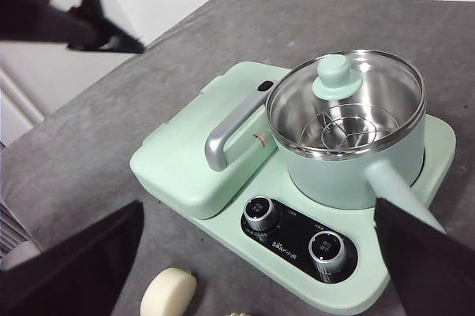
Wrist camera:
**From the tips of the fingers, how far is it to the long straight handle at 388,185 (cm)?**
21.3 centimeters

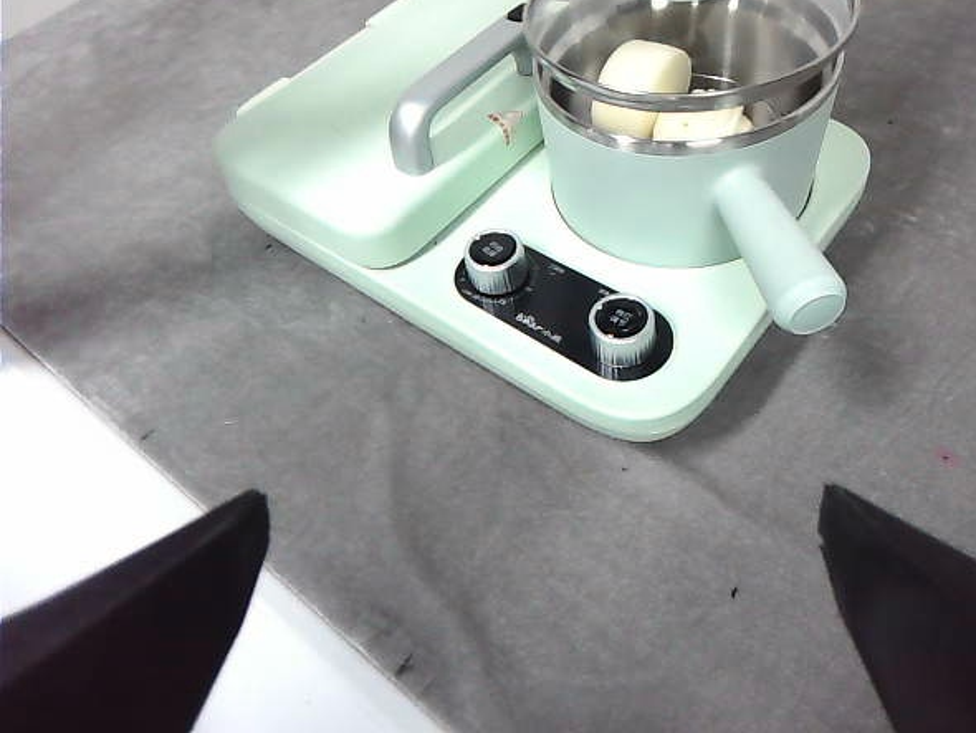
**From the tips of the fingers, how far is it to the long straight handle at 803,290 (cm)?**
21.9 centimeters

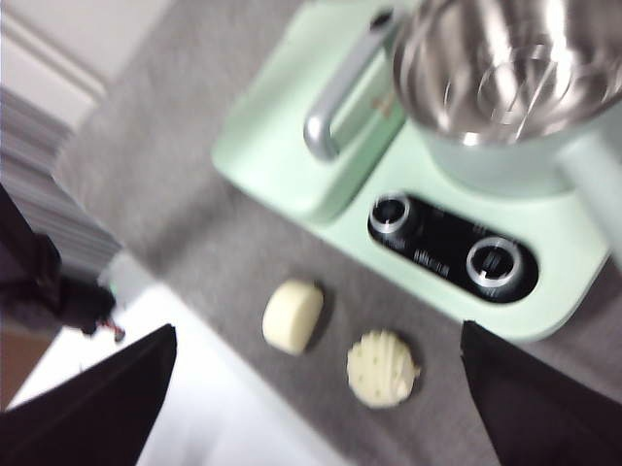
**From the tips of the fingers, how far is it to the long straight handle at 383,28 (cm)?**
29.3 centimeters

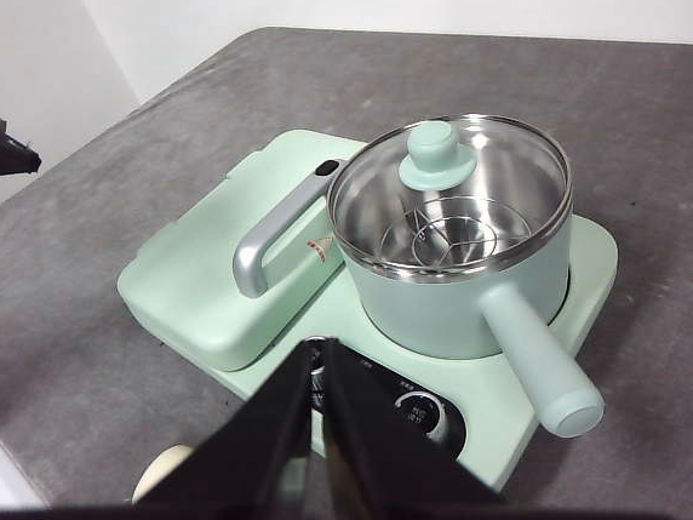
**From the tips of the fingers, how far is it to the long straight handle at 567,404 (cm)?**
18.8 centimeters

